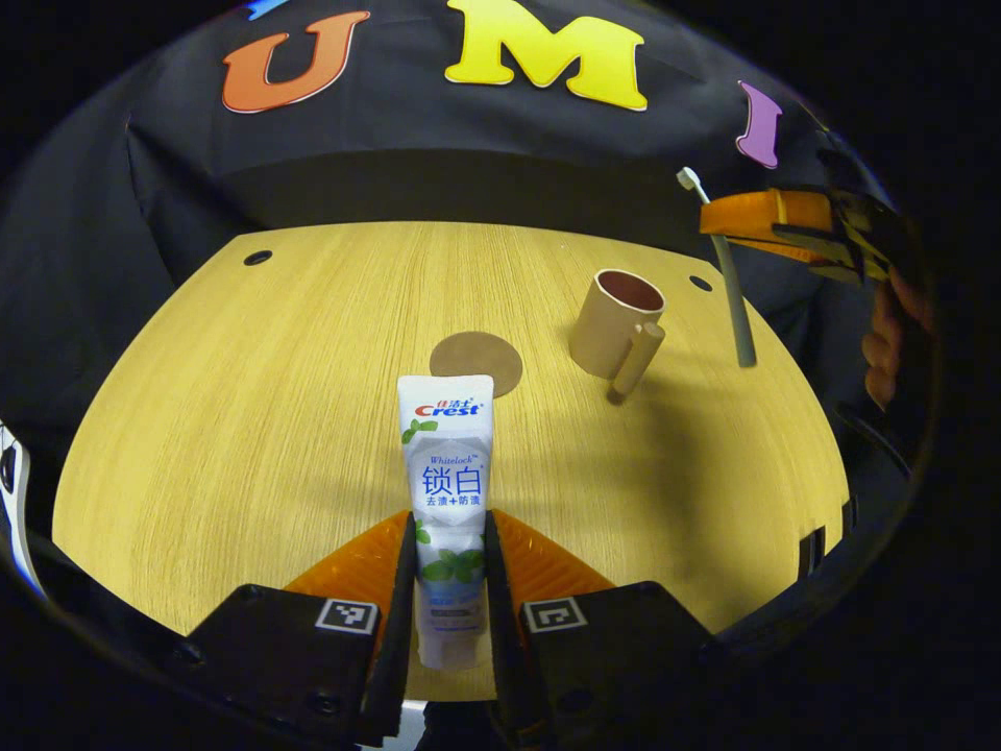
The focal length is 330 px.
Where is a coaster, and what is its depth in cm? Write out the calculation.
Position in the image: (475, 362)
Opposite edges: (436, 345), (522, 375)
Apparent size = √((522 - 436)² + (375 - 345)²) = 91 px
Physical size ≈ 8.7 cm
Depth = focal length × physical size / apparent size = 330 × 8.7 / 91 = 31.5 cm
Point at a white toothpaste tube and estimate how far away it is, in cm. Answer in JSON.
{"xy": [446, 490], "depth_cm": 12.0}
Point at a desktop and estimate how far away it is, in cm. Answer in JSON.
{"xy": [259, 417], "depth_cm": 24.6}
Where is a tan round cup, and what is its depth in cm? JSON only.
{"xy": [613, 323], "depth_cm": 25.6}
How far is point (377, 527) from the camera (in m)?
0.124
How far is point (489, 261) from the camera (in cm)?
44.2
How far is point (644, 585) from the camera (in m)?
0.064
